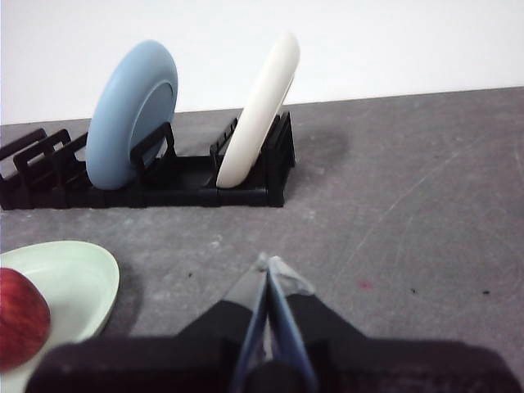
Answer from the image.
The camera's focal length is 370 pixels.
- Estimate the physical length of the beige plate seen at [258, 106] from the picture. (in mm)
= 175
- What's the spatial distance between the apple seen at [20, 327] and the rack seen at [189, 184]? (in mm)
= 273
